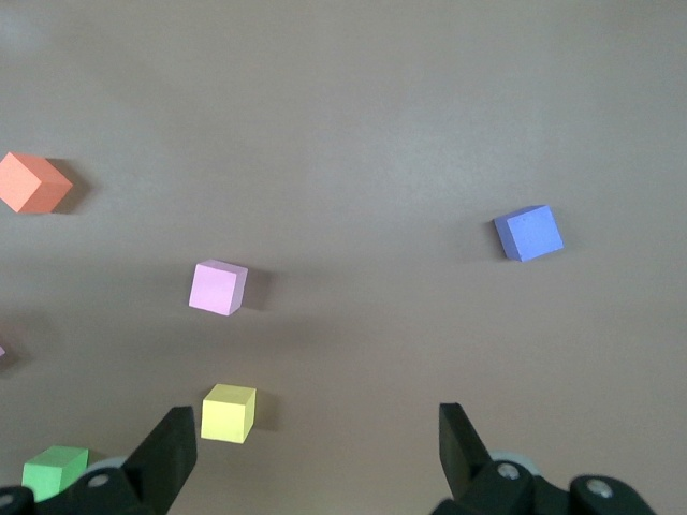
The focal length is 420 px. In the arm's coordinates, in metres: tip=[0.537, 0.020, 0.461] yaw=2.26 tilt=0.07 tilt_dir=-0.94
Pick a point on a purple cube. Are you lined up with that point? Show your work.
Purple cube: pixel (218, 287)
Where the gripper would land: (358, 264)
Error right in the picture ≈ -0.190 m
Error up in the picture ≈ -0.023 m
Picture right, in the arm's axes = (cos(yaw), sin(yaw)) = (cos(2.26), sin(2.26)) = (-0.636, 0.772)
Picture up, in the arm's axes = (-sin(yaw), cos(yaw)) = (-0.772, -0.636)
Move = error right × picture right + error up × picture up = -0.190 × (-0.636, 0.772) + (-0.023) × (-0.772, -0.636) = (0.139, -0.132) m
New position = tip + move = (0.537, 0.020) + (0.139, -0.132) = (0.676, -0.112) m
Length of the move = √(0.139² + (-0.132)²) = 0.192 m
Lined up (within 0.02 m)? 0.192 ≥ 0.02, so no
